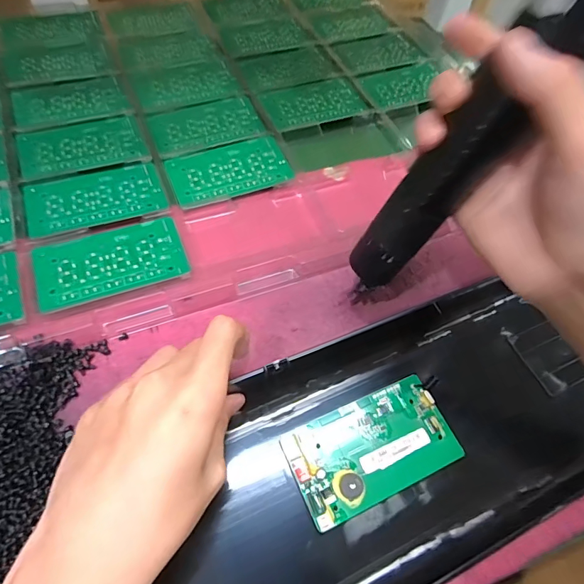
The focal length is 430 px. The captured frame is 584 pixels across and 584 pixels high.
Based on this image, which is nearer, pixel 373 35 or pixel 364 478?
pixel 364 478

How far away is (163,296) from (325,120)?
0.258 meters

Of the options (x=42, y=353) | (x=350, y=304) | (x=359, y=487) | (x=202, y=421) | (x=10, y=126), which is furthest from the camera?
(x=10, y=126)

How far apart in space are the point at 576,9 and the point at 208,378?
22.1 cm

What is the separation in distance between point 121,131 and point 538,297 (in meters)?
0.375

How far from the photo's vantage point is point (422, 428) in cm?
28.5

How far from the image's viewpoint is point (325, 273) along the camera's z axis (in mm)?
351

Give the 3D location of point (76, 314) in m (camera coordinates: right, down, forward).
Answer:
(-0.153, 0.016, 0.306)

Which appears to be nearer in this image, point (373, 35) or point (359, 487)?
point (359, 487)

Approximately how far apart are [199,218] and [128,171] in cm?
8.0

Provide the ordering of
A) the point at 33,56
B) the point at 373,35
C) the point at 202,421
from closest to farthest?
the point at 202,421, the point at 33,56, the point at 373,35

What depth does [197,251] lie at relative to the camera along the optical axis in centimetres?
34.3

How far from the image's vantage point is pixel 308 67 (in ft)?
1.610

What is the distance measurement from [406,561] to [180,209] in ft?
0.977

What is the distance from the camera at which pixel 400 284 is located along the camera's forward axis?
356 mm

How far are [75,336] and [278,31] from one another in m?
0.437

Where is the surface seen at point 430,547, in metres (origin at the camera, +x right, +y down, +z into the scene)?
(0.082, 0.151, 0.254)

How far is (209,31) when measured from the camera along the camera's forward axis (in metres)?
0.512

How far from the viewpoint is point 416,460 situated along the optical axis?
27.6 cm

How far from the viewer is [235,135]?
421mm

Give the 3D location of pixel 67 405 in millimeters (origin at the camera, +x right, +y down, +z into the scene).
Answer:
(-146, 74, 280)

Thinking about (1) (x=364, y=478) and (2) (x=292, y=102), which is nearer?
(1) (x=364, y=478)

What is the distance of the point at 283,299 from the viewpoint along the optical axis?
0.335 metres
